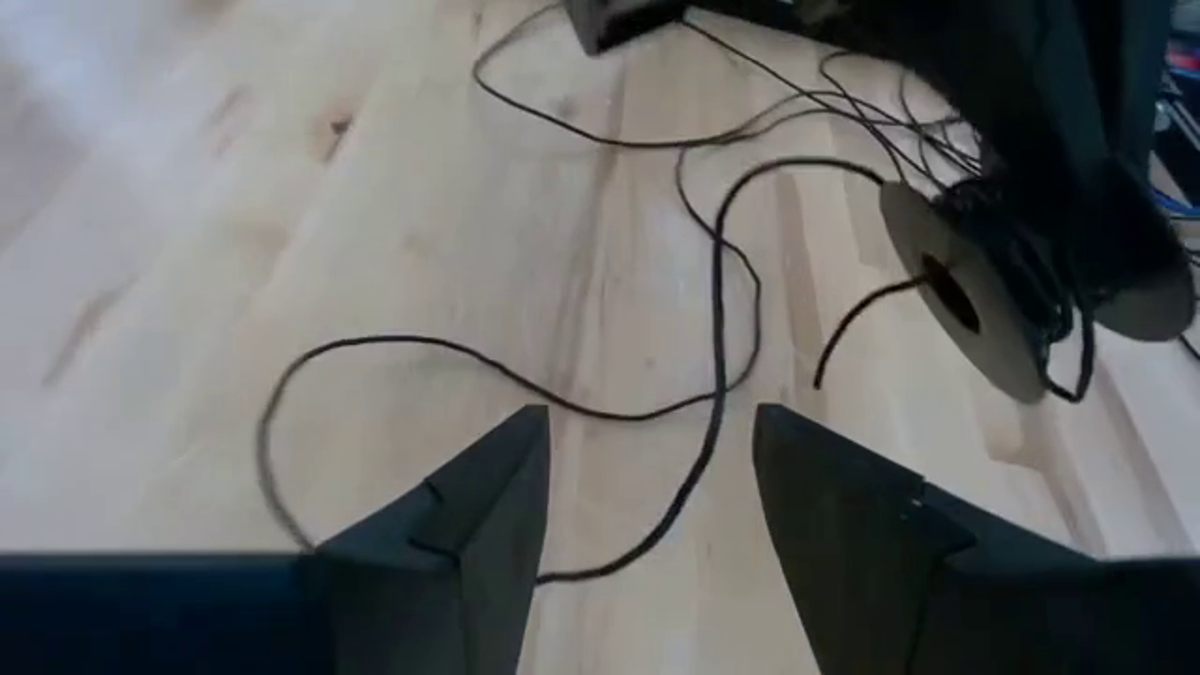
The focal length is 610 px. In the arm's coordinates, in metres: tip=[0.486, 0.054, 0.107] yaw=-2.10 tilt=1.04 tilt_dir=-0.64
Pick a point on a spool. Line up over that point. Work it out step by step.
Spool: at (964, 293)
Where the gripper would land: (569, 600)
Error right in the image ≈ 0.080 m
Error up in the image ≈ 0.047 m
Image right, in the arm's axes = (cos(yaw), sin(yaw)) = (cos(-2.10), sin(-2.10)) = (-0.505, -0.863)
Image up, in the arm's axes = (-sin(yaw), cos(yaw)) = (0.863, -0.505)
Move = error right · image right + error up · image up = 0.080 · (-0.505, -0.863) + 0.047 · (0.863, -0.505) = (0.000, -0.093) m
Target = tip + move = (0.486, 0.054) + (0.000, -0.093) = (0.486, -0.039) m
Distance to move = √(0.000² + (-0.093)²) = 0.093 m
Lined up to begin with (within 0.02 m)? 0.093 ≥ 0.02, so no
